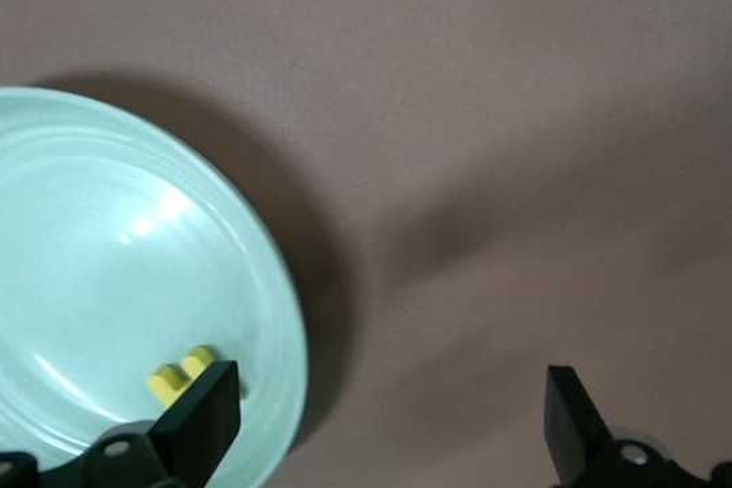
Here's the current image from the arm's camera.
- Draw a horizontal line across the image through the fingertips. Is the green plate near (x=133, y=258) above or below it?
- In the image, the green plate near (x=133, y=258) is above the fingertips.
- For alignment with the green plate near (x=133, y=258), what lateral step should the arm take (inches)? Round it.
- Just about 5 inches left.
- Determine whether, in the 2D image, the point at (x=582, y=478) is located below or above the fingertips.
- The point at (x=582, y=478) appears below the fingertips in the 2D image.
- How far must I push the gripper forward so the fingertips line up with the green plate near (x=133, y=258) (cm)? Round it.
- 6 centimeters more.
